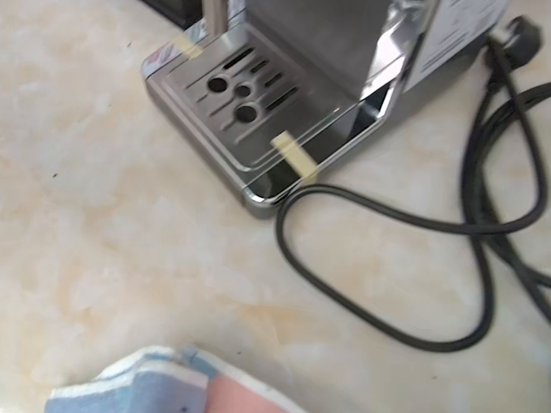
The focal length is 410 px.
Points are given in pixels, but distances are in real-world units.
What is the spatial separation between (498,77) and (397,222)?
0.129 metres

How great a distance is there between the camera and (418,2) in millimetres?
259

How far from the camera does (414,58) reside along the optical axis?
285 mm

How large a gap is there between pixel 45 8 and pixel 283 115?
0.322m

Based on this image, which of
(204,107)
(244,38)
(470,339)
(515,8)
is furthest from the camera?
(515,8)

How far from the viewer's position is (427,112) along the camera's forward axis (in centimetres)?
36.9

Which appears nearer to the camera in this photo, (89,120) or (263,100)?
(263,100)

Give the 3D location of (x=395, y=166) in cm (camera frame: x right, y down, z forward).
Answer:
(8.3, -2.6, 34.5)

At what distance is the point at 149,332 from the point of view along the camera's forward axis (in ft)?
0.901

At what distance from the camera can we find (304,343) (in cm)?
27.9

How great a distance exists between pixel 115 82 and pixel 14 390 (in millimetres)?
273

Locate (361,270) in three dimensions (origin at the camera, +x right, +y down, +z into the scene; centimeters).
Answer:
(5.5, 4.2, 30.5)

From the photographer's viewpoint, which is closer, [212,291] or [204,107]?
[212,291]

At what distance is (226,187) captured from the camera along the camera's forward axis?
31.9cm

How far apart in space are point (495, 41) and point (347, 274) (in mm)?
200

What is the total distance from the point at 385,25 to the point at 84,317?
268 millimetres

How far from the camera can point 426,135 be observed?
1.177ft

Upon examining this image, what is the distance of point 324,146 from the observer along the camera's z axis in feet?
1.011

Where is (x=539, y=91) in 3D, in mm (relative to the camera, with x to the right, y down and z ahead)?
(178, -73, 361)

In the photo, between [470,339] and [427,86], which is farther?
[427,86]

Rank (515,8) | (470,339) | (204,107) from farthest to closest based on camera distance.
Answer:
1. (515,8)
2. (204,107)
3. (470,339)

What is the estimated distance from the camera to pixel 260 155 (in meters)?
0.302

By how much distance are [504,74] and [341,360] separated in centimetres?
22.9
